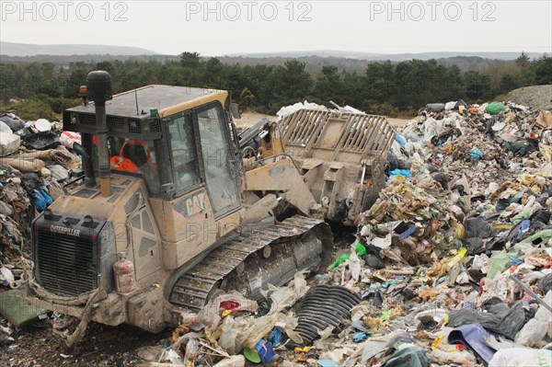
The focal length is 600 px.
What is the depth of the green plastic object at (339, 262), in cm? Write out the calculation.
Opposite edges: (328, 270), (349, 255)
Real size: about 33.1 cm
Size in pixels = sqrt((349 - 328)^2 + (270 - 255)^2) = 26 px
Distance = focal length * real size / size in pixels = 600 * 33.1 / 26 = 763.8 cm
